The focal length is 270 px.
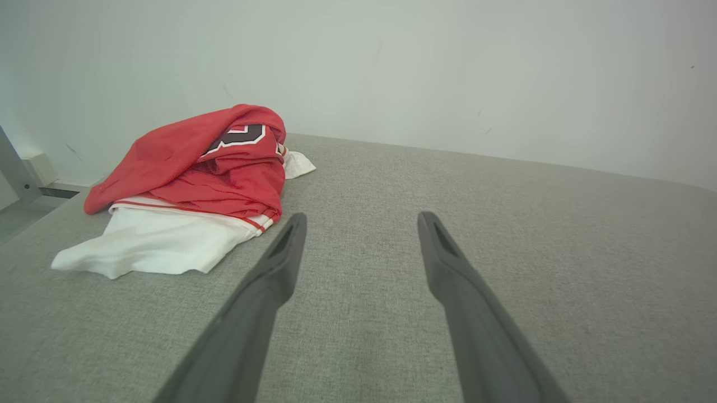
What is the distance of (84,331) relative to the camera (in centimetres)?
16.8

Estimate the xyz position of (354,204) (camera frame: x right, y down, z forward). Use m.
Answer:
(-0.004, -0.011, 0.287)

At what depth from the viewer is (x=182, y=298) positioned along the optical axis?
7.52 inches

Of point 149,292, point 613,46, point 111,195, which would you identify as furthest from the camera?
point 613,46

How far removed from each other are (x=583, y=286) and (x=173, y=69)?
77.9cm

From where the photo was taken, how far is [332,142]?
437 millimetres

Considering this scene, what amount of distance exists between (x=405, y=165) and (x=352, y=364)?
0.273 meters

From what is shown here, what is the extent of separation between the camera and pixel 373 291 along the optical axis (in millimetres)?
207

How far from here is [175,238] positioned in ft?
0.687

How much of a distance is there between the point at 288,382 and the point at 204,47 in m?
0.648

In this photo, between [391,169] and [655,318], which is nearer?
[655,318]

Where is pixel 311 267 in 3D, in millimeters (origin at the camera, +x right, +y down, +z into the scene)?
(-38, 43, 219)

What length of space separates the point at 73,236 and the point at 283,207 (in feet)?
0.618

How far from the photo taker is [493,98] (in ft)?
1.880

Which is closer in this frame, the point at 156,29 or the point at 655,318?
the point at 655,318

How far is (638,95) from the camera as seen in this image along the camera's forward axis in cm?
54.8

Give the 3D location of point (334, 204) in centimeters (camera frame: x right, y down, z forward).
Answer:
(-2.6, -1.0, 28.4)

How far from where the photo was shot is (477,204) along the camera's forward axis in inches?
12.09

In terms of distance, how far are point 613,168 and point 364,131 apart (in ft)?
2.017

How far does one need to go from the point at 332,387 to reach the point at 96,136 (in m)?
0.872

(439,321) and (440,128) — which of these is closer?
(439,321)

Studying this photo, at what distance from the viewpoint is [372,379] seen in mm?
164

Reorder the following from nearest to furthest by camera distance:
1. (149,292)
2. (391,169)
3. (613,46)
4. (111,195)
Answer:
(149,292) < (111,195) < (391,169) < (613,46)
